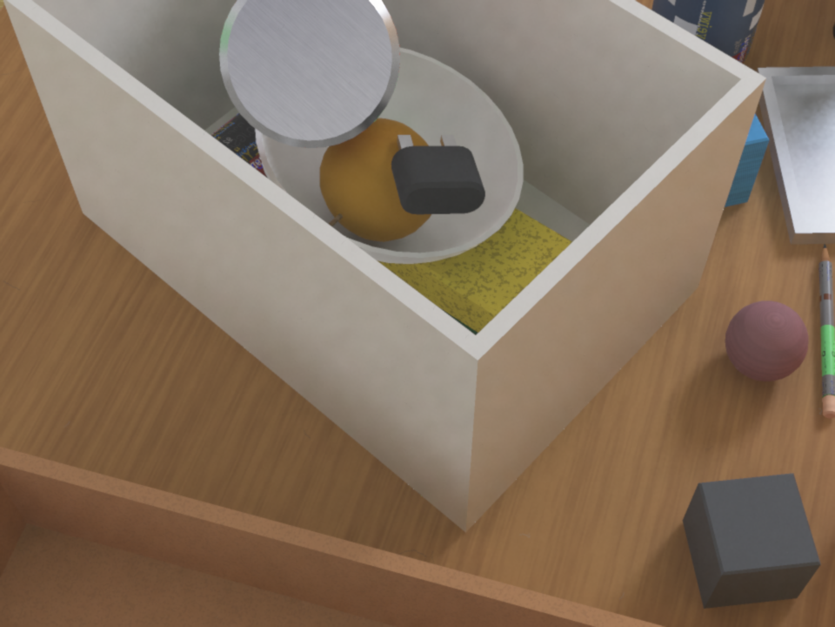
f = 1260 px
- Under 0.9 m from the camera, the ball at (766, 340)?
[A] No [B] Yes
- B
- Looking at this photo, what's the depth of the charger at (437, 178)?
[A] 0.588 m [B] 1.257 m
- A
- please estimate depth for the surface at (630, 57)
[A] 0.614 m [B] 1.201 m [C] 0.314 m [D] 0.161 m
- A
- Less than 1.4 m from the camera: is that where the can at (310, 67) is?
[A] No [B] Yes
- B
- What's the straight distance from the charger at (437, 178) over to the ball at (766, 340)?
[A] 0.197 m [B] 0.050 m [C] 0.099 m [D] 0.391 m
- A
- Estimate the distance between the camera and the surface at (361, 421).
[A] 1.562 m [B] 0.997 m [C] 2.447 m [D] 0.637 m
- D
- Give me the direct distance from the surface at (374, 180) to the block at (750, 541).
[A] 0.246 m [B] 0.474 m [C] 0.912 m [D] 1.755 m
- A
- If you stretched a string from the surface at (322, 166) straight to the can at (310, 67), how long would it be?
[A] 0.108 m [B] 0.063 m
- B
